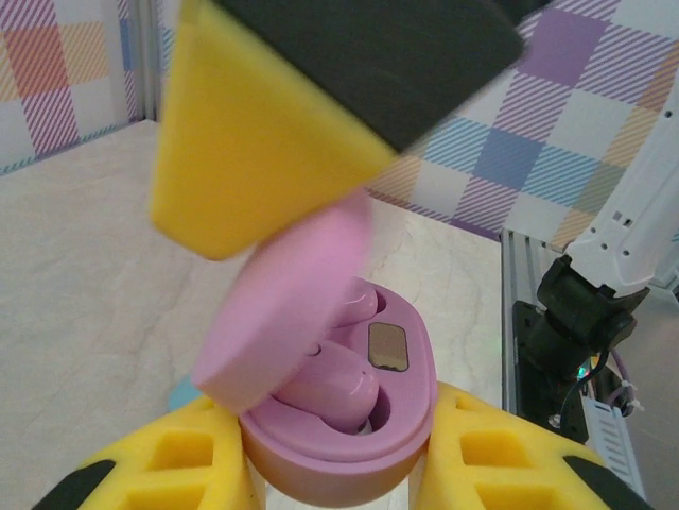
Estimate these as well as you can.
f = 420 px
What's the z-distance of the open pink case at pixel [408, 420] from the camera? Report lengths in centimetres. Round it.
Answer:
7
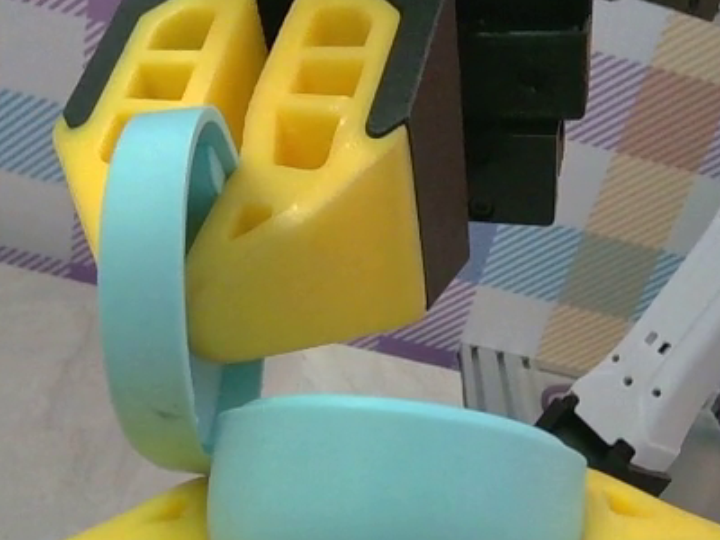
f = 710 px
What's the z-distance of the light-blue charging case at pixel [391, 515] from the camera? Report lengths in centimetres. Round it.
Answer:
6
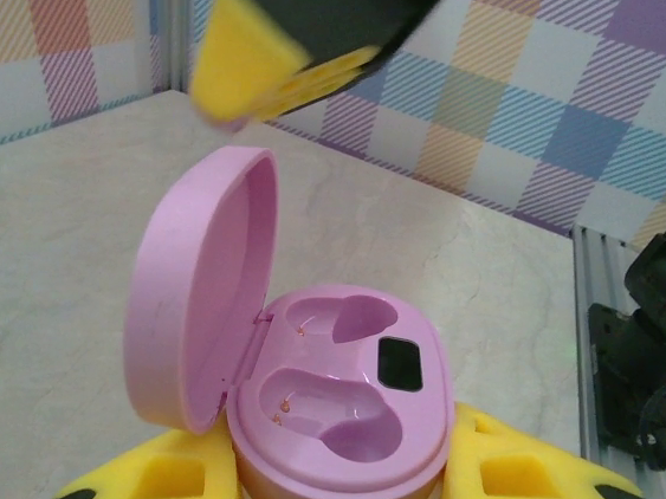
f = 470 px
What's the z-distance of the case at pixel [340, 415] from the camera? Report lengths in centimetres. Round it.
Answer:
8
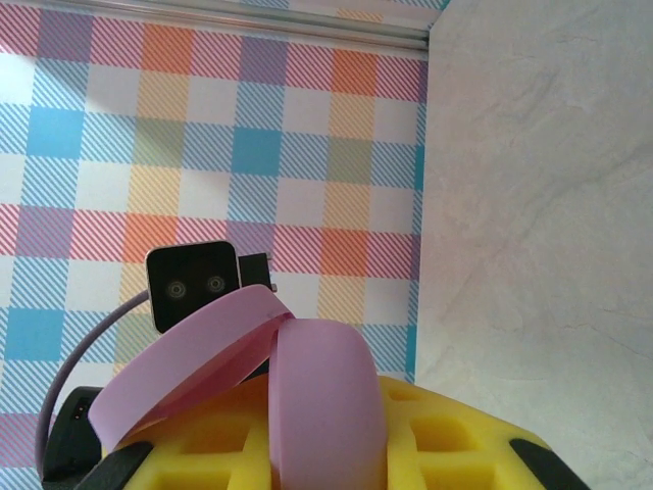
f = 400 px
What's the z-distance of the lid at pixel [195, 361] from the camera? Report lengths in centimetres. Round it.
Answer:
7
